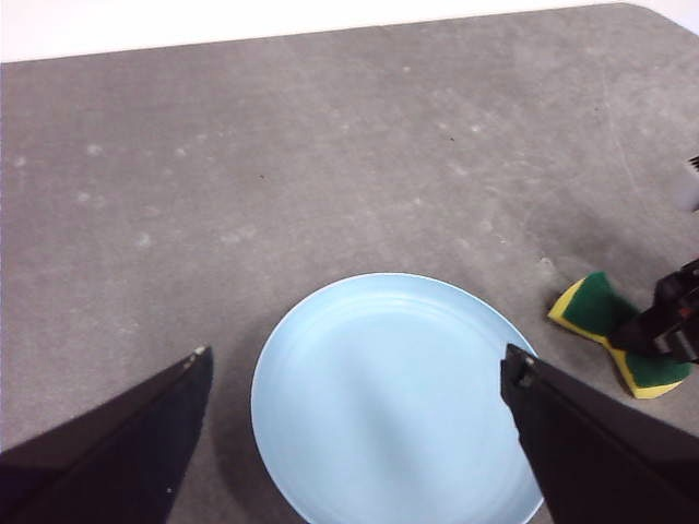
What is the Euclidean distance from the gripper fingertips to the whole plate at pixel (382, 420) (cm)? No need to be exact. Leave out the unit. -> 22
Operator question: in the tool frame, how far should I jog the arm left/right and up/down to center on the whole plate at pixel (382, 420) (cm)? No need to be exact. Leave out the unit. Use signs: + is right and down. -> [2, 14]
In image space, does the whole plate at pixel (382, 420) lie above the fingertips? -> no
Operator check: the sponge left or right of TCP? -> right
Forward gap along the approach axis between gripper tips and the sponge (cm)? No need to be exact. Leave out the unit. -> 24
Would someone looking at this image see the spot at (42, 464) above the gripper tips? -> no
